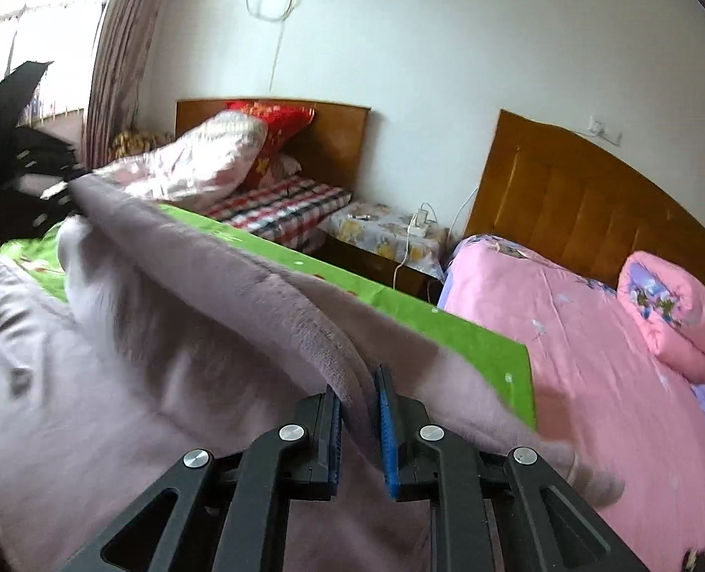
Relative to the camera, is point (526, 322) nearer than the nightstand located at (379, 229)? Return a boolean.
True
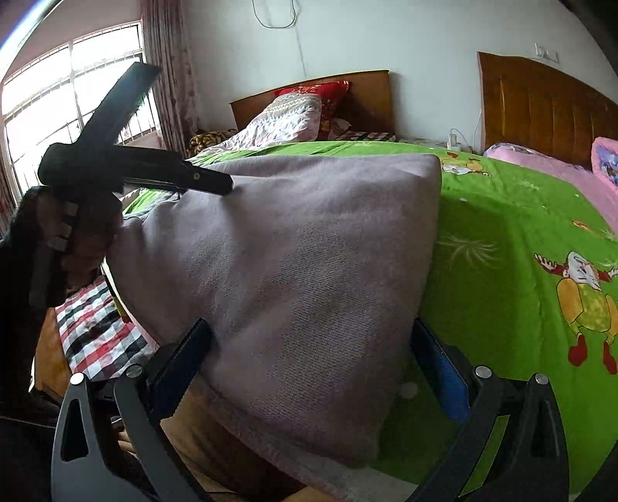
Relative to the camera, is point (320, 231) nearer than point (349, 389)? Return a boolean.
False
